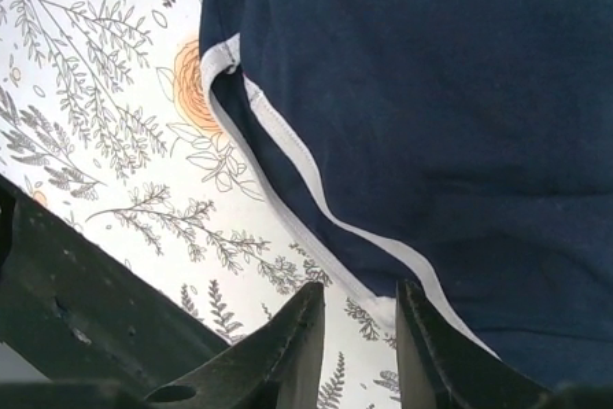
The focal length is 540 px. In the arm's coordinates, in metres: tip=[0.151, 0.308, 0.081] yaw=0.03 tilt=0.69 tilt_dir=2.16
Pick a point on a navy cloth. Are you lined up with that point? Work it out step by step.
Navy cloth: at (450, 44)
Where the gripper would land if it went straight down: (416, 242)
Error right in the image ≈ 0.009 m
Error up in the image ≈ 0.067 m
Image right, in the arm's axes = (cos(yaw), sin(yaw)) = (cos(0.03), sin(0.03)) = (1.000, 0.030)
Image up, in the arm's axes = (-sin(yaw), cos(yaw)) = (-0.030, 1.000)
Move = error right * image right + error up * image up = 0.009 * (1.000, 0.030) + 0.067 * (-0.030, 1.000) = (0.007, 0.067) m
Target = tip + move = (0.151, 0.308) + (0.007, 0.067) = (0.158, 0.375) m
Distance to move = sqrt(0.007^2 + 0.067^2) = 0.067 m
Lined up (within 0.02 m)? 0.067 >= 0.02, so no
